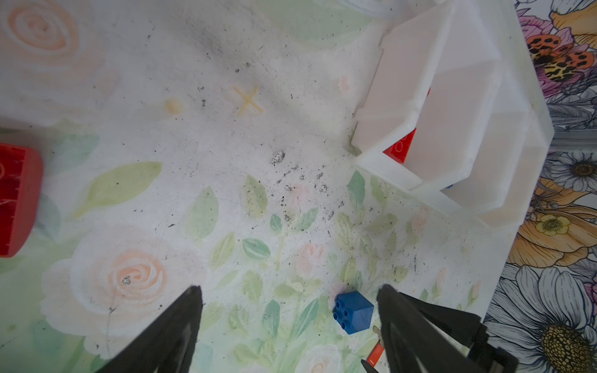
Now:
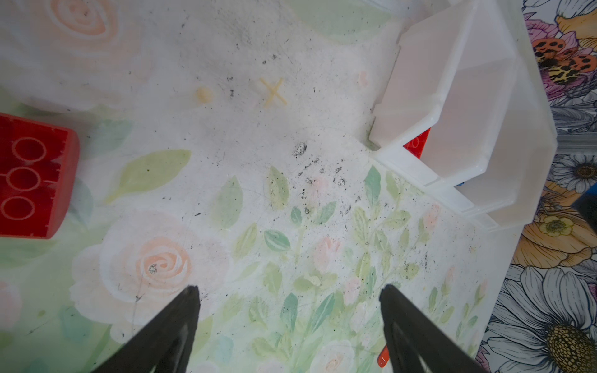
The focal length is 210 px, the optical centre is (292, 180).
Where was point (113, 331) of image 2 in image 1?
[87, 343]
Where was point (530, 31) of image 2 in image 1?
[524, 27]
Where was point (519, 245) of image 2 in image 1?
[514, 244]
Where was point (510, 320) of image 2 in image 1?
[505, 319]
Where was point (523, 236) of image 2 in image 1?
[519, 235]
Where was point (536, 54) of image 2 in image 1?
[531, 51]
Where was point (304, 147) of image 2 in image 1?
[282, 155]
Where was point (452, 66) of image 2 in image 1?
[429, 72]
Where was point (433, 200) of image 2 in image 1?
[421, 202]
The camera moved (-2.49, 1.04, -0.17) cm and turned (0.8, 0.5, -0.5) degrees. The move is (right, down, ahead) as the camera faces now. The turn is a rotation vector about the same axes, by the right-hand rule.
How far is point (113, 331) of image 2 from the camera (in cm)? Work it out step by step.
Match in image 1: (87, 343)
Lens distortion: small, but non-square pixels can throw off triangulation
Depth by eye: about 16.6 cm
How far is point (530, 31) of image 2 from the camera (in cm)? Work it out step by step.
Match in image 1: (524, 27)
Lens distortion: small, but non-square pixels can throw off triangulation
Depth by eye: about 44.7 cm
